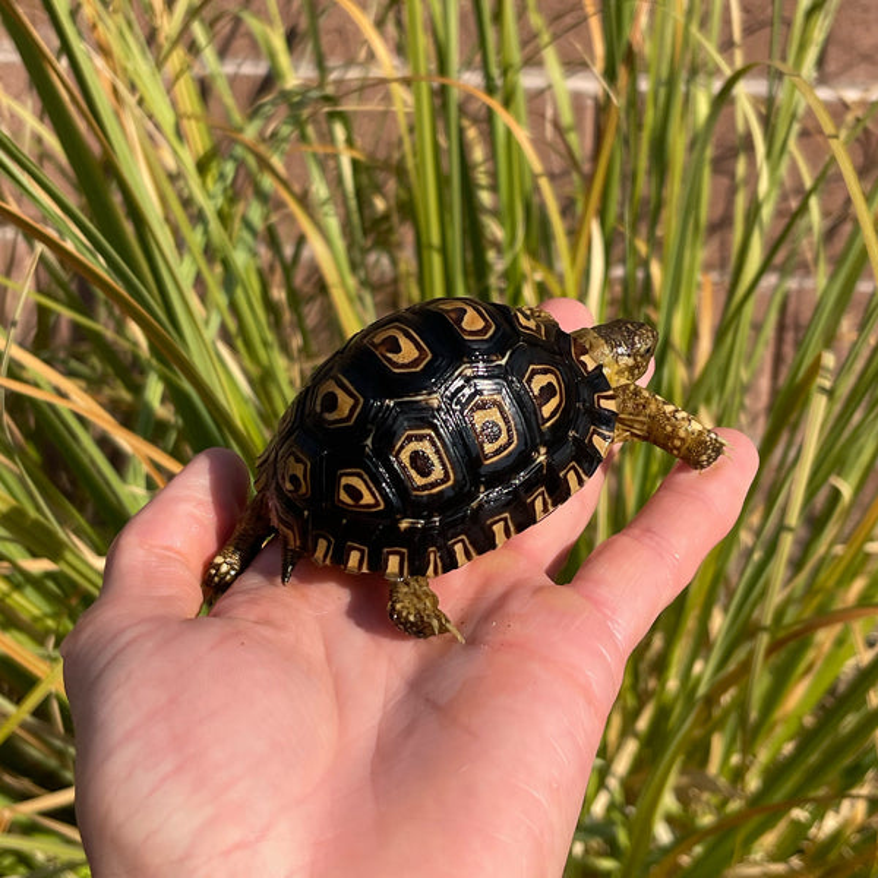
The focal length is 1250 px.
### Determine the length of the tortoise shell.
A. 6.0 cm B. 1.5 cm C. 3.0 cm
A

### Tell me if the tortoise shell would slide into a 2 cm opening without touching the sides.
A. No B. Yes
A

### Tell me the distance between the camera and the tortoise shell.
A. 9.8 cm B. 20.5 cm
B

